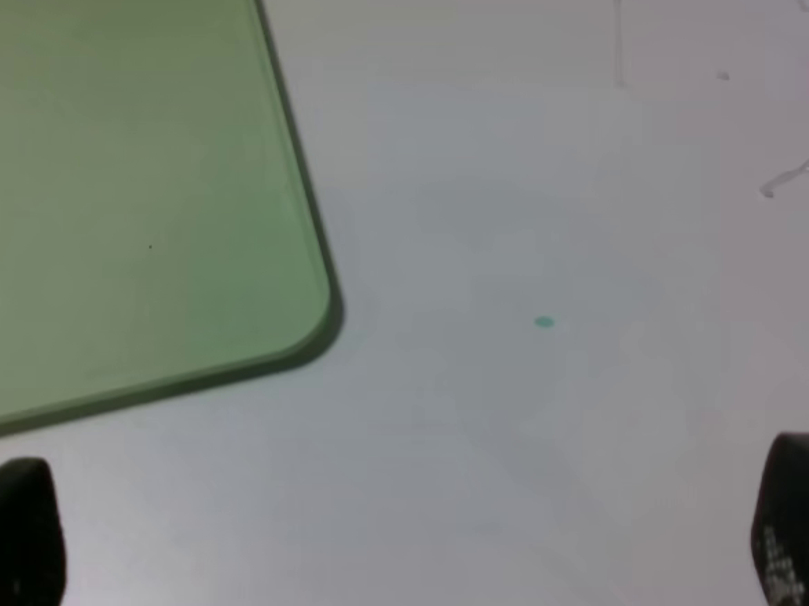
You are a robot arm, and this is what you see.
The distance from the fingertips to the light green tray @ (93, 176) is 0.39 m.
